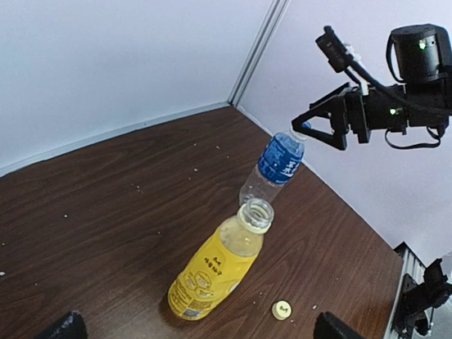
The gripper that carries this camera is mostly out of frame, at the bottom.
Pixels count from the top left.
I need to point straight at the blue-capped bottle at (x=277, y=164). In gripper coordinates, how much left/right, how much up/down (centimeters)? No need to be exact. 13 cm to the right and 6 cm down
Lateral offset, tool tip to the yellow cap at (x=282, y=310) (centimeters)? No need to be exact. 13 cm to the right
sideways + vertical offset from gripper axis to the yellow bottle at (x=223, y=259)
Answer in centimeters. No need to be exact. 2 cm to the right and 8 cm down
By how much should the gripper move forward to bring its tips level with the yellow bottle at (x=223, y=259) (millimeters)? 141 mm
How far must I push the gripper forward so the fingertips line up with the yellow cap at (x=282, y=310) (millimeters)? 223 mm
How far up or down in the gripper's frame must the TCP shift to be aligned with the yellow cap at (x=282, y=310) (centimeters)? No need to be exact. 26 cm down
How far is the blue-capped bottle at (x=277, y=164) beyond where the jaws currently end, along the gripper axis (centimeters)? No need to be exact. 36 cm
